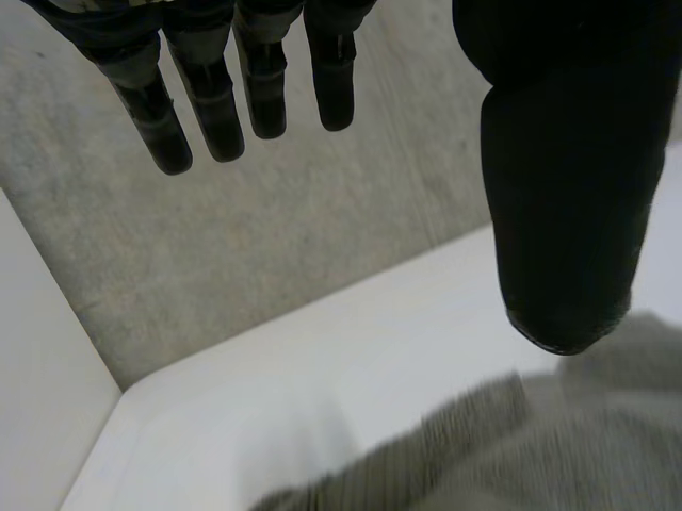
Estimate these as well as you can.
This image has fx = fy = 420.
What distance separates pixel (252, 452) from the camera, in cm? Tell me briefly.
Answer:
The z-distance from the camera to pixel (252, 452) is 39.4 cm.
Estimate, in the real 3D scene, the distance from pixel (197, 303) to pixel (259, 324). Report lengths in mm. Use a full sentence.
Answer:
The vector from pixel (197, 303) to pixel (259, 324) has a length of 103 mm.
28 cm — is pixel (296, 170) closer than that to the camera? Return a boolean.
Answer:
False
